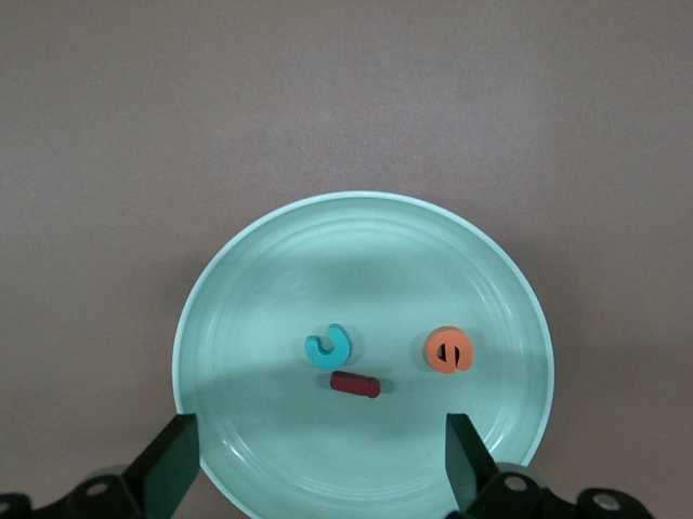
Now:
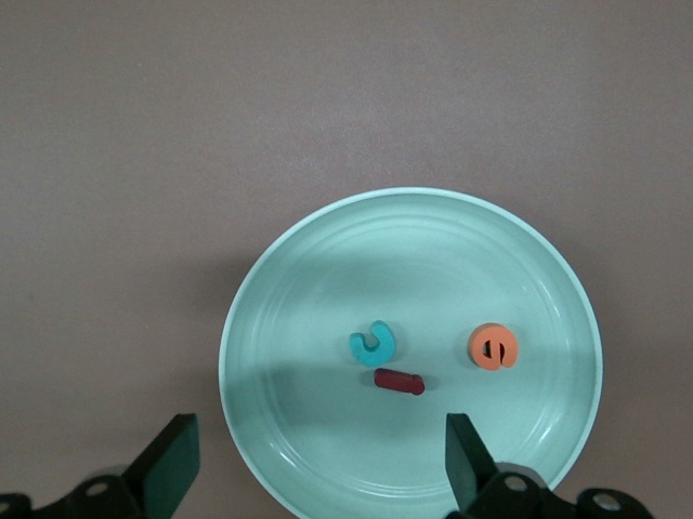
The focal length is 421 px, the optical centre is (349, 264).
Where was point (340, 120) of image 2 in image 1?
[295, 123]
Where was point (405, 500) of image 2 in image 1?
[362, 502]
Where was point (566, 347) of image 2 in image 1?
[520, 350]
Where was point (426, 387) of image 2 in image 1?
[381, 390]
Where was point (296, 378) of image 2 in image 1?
[253, 381]
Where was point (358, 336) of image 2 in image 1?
[314, 339]
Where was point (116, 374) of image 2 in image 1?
[75, 376]
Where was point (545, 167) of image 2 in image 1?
[500, 170]
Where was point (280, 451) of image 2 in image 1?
[238, 453]
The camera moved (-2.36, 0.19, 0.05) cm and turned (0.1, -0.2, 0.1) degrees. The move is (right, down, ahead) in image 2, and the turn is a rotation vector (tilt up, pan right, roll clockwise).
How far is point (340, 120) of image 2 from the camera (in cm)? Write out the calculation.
Match in image 1: (295, 123)
Lens distortion: small
Corrected for the turn = (295, 123) rotated by (-0.1, 0.2, -0.1) degrees = (296, 124)
Parallax in x = 296 − 340 = -44 px
Pixels from centre = 296 − 349 = -53 px
Depth = (focal length × move right − pixels from centre × move ahead) / parallax = (421 × (-2.36) − (-53) × 0.05) / (-44) = (-993.56 − (-2.65)) / (-44) = -990.91 / (-44) = 22.5 cm
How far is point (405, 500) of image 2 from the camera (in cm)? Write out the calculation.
Match in image 1: (362, 502)
Lens distortion: small
Corrected for the turn = (362, 502) rotated by (-0.1, 0.2, -0.1) degrees = (364, 503)
Parallax in x = 364 − 405 = -41 px
Pixels from centre = 364 − 349 = 15 px
Depth = (focal length × move right − pixels from centre × move ahead) / parallax = (421 × (-2.36) − 15 × 0.05) / (-41) = (-993.56 − 0.75) / (-41) = -994.31 / (-41) = 24.3 cm
